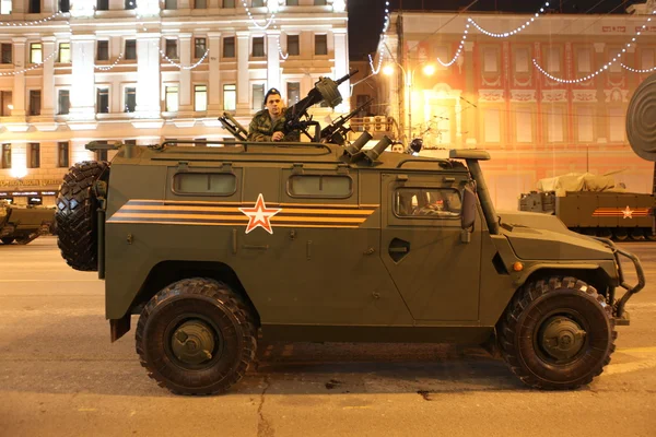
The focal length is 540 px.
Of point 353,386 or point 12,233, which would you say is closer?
point 353,386

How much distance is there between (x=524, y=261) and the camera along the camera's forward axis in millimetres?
4996

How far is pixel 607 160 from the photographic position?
119 feet

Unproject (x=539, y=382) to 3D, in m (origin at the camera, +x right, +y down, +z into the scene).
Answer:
(1.95, 1.52, 5.00)

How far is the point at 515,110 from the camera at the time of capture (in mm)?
35844

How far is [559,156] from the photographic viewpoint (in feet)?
118

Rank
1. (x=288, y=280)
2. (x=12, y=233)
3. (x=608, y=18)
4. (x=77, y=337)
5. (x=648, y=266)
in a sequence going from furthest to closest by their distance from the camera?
(x=608, y=18), (x=12, y=233), (x=648, y=266), (x=77, y=337), (x=288, y=280)

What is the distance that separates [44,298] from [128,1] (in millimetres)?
33798

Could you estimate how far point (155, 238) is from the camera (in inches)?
195

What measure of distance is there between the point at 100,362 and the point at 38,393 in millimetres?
942

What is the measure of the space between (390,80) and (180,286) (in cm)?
3547

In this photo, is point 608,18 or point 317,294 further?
point 608,18

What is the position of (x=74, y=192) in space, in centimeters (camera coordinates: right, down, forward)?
(-236, -24, 505)

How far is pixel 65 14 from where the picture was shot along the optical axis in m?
37.5

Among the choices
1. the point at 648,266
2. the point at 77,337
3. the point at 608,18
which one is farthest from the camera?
the point at 608,18

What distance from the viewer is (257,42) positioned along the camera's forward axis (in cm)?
3744

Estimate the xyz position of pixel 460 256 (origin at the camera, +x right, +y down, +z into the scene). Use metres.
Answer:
(1.22, 0.35, 4.96)

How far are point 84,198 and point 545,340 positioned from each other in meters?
4.45

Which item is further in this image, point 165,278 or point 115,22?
point 115,22

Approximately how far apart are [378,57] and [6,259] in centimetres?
3039

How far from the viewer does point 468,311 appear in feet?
16.4

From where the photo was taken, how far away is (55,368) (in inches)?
227

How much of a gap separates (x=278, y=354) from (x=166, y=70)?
114 ft
